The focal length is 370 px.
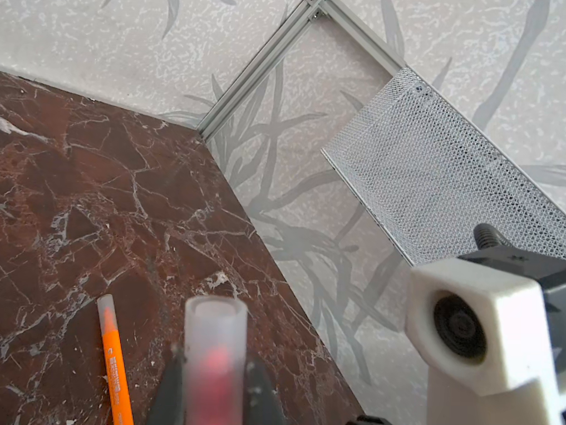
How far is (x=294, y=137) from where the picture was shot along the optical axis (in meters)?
0.784

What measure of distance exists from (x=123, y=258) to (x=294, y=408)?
0.280 metres

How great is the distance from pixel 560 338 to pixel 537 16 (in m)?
0.641

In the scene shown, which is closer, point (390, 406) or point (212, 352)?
point (212, 352)

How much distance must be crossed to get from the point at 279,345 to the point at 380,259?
249 mm

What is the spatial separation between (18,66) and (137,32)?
192 millimetres

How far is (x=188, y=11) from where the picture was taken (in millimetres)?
600

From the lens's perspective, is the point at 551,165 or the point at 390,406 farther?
the point at 390,406

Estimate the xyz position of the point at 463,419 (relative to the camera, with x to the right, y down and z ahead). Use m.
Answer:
(0.060, 0.066, 0.152)

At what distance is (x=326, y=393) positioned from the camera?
595 mm

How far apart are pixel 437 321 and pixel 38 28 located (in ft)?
1.898

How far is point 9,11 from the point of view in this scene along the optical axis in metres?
0.418

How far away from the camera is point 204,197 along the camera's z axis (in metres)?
0.655

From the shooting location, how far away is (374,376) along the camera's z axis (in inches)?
28.29

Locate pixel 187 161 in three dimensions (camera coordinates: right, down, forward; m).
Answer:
(-0.184, -0.091, 0.683)

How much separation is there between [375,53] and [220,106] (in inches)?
13.39

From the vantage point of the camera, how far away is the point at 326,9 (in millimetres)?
729

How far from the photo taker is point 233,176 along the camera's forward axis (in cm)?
84.7

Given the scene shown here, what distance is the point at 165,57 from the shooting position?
645 mm

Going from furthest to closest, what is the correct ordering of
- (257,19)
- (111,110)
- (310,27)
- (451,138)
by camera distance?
(310,27) > (257,19) > (451,138) > (111,110)

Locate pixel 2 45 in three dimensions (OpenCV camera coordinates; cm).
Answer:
(-38.8, -21.5, 44.0)

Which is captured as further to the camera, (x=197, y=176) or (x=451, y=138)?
(x=197, y=176)

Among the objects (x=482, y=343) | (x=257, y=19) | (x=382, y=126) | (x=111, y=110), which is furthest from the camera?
(x=257, y=19)
